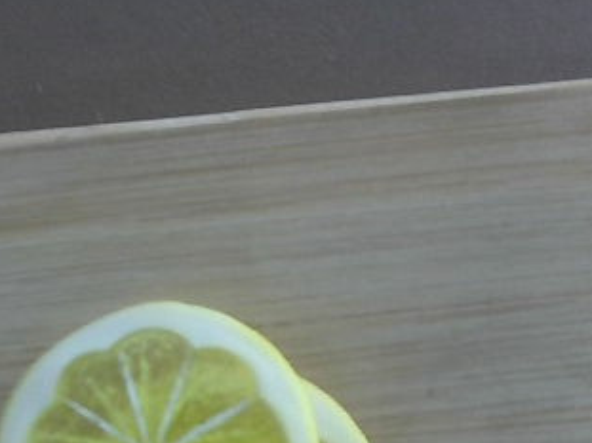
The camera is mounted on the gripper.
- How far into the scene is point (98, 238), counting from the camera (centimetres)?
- 16.9 cm.
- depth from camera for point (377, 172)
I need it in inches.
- 6.8 in.
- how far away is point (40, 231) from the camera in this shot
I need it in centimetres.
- 16.8 cm.
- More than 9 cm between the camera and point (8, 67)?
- Yes.
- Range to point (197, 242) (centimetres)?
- 17.0 cm.
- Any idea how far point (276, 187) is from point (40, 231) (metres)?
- 0.046 m.
